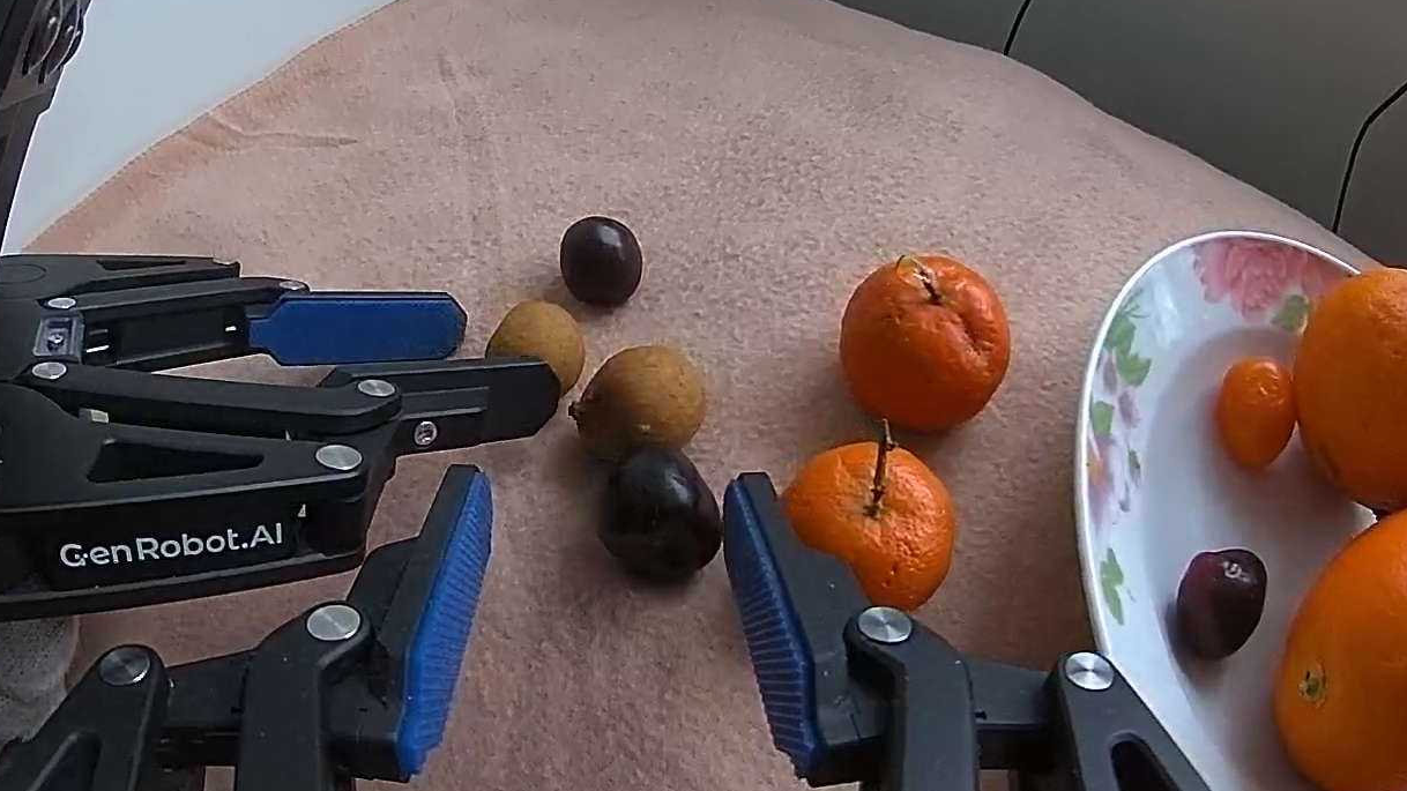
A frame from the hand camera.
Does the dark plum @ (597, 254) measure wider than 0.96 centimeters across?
yes

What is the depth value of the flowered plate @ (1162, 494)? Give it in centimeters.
12.0 centimeters

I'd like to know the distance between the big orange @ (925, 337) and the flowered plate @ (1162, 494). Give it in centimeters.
7.2 centimeters

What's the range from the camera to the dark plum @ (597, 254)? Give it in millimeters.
192 millimeters

